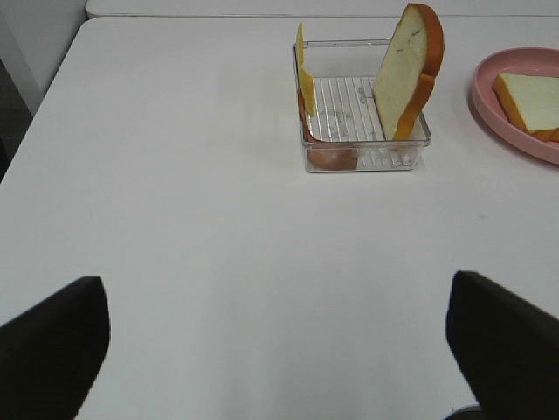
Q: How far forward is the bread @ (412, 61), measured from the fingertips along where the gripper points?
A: 36.1 cm.
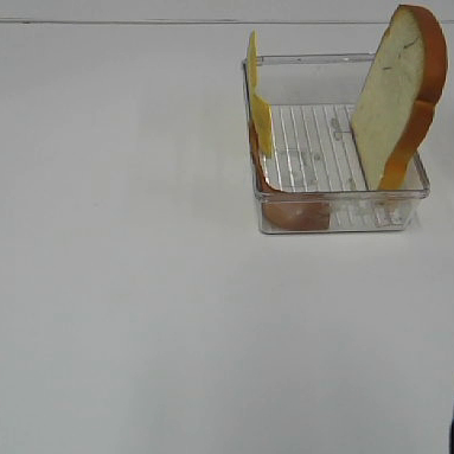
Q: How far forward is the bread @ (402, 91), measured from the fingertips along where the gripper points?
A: 36.1 cm.
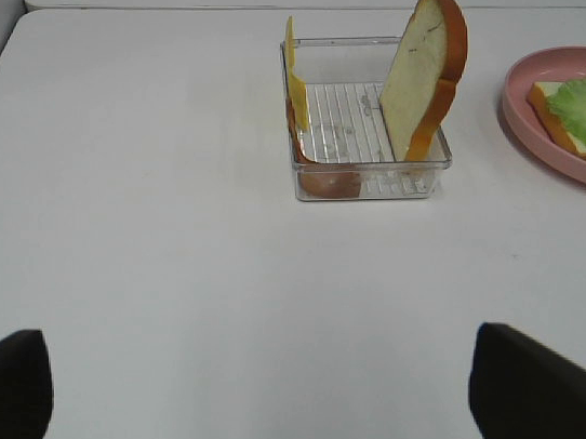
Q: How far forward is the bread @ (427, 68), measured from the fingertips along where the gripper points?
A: 35.9 cm.
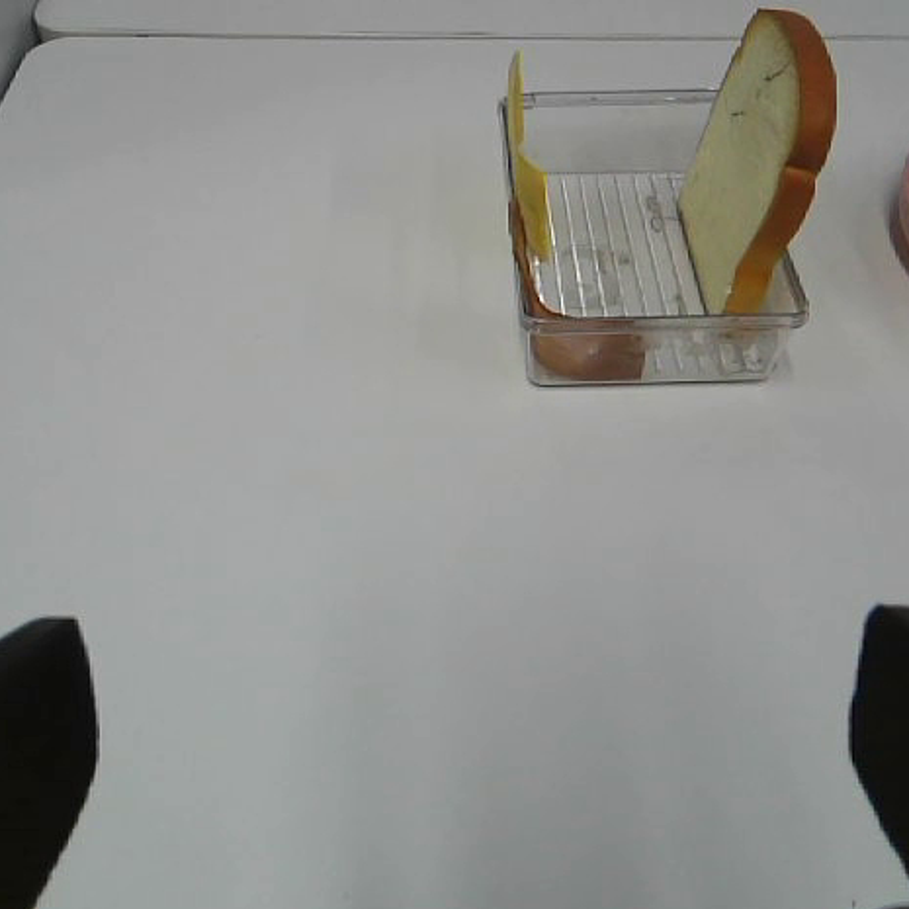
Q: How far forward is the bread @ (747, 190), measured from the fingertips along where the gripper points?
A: 37.2 cm.
